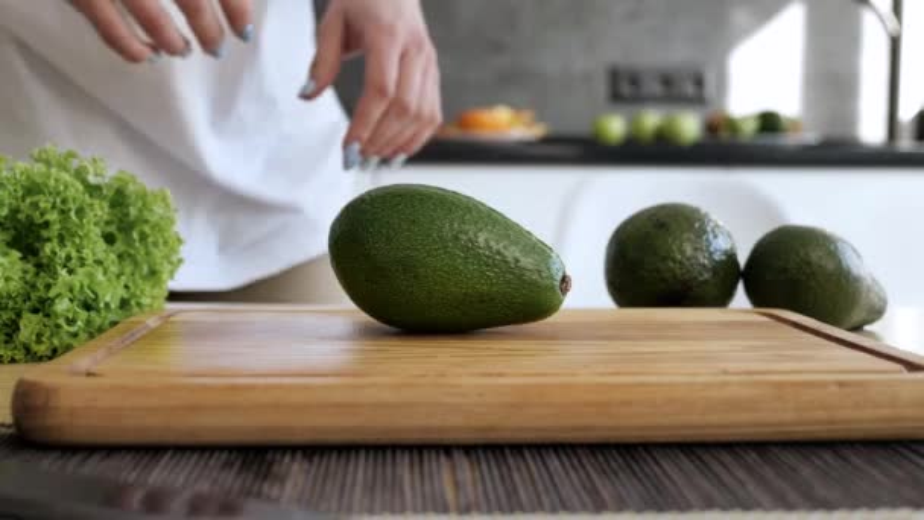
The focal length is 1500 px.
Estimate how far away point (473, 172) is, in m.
2.52
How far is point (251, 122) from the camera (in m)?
1.96
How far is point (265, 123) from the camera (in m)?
1.97
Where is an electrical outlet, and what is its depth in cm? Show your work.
Pixel: (658, 84)
Edges: (610, 82), (707, 85)
Span in the image = √((707 − 610)² + (85 − 82)²) = 97 px
True span ≈ 22.5 cm
Depth = focal length × true span / span in the image = 1500 × 22.5 / 97 = 347.9 cm
